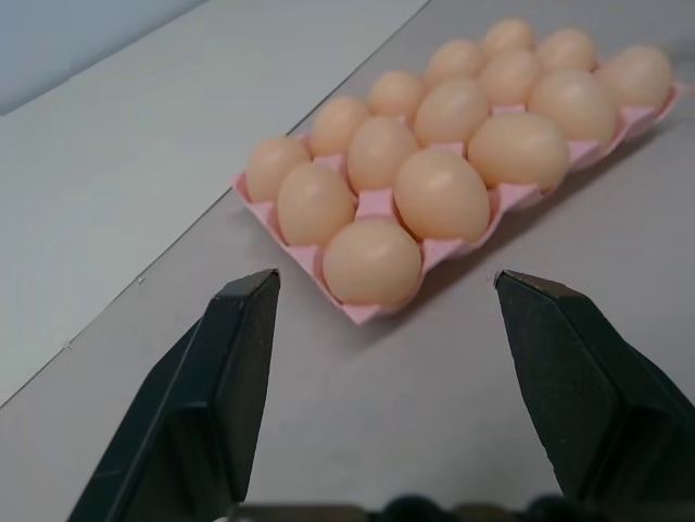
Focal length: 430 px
Q1. Which is at a greater distance from the camera, pixel (406, 109) or pixel (166, 198)?
A1. Farther: pixel (166, 198)

Q2. Now determine: pixel (39, 132) or pixel (328, 371), which is farther from the camera?
A2. Pixel (39, 132).

Q3. Depth to pixel (5, 168), please.
A3. Estimated at 0.359 m.

Q4. Quick one: pixel (254, 319) nearer the lens than pixel (209, 233)?
A4. yep

